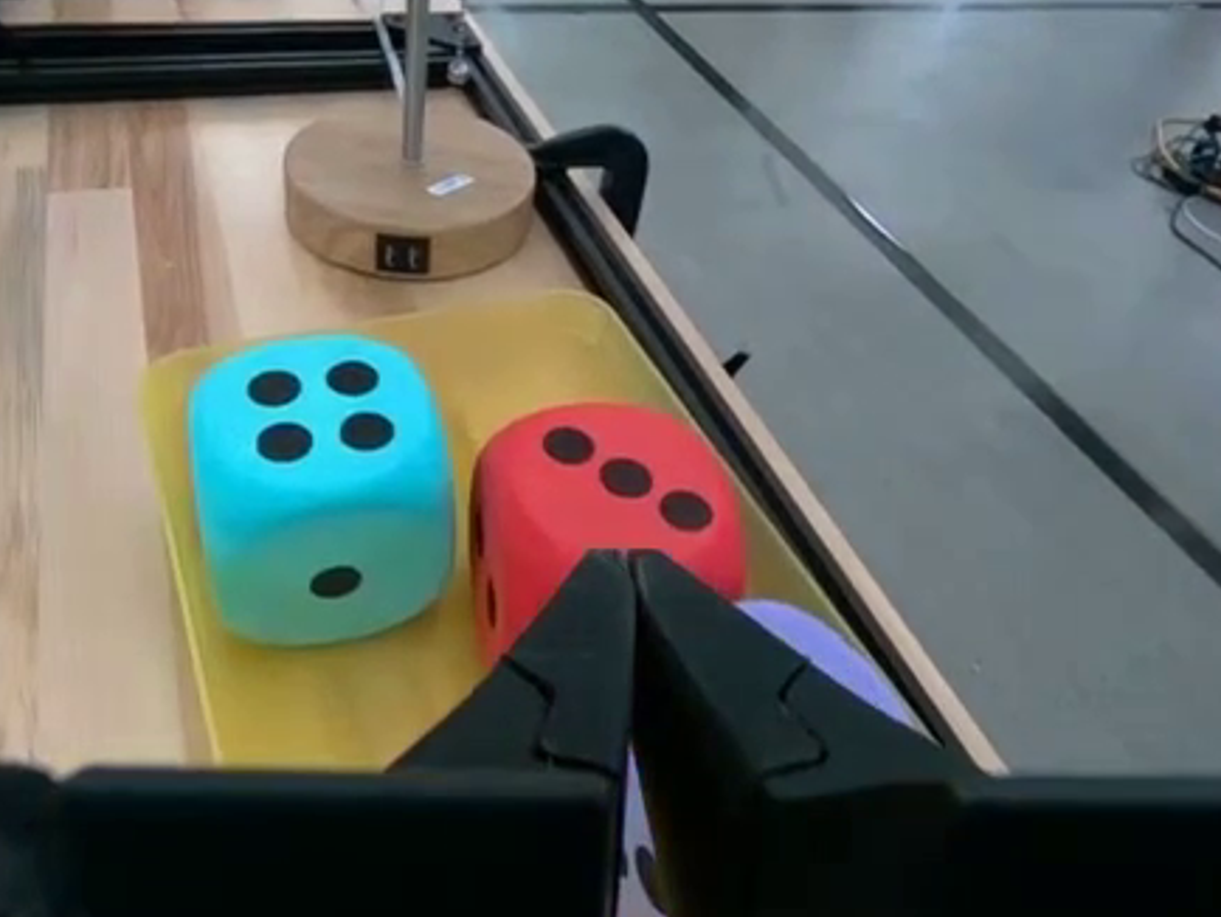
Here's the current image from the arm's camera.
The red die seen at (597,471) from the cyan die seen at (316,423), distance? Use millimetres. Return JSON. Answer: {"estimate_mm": 91}
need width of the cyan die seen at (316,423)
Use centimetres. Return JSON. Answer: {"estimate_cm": 7.8}
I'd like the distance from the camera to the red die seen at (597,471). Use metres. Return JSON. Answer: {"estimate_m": 0.293}
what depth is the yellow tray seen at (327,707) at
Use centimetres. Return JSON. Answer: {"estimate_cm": 31.1}
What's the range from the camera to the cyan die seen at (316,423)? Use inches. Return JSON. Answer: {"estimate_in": 11.5}
